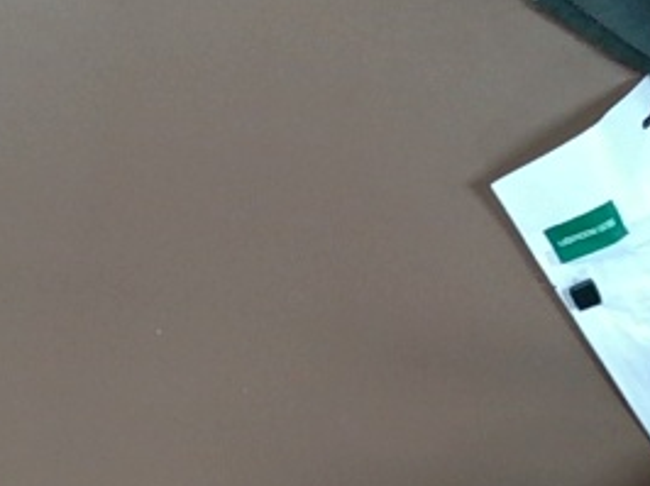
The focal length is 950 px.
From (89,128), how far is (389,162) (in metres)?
0.171

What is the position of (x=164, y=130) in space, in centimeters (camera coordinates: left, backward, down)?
(9.1, -53.7, -6.3)

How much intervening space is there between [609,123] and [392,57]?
0.126m

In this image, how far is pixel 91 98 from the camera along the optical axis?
0.530 meters

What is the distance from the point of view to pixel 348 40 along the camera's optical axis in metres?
0.539

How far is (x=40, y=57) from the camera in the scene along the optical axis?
524mm

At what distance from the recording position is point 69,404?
1.832 ft

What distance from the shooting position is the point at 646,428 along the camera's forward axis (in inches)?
23.32

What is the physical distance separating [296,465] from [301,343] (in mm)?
79

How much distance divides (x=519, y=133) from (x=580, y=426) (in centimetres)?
18.3

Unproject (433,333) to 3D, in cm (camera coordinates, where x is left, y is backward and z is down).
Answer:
(-6.3, -57.2, 5.5)

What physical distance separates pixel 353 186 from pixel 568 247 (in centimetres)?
12.9

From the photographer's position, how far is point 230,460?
1.884 ft

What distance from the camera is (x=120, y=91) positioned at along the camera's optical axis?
0.531 m

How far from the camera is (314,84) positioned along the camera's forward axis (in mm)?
541

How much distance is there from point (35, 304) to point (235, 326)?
4.71 inches

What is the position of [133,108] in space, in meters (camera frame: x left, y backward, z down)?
(0.108, -0.533, -0.075)

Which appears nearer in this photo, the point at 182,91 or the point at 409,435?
the point at 182,91

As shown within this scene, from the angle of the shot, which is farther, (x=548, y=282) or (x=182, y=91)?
(x=548, y=282)

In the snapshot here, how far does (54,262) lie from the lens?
21.39 inches
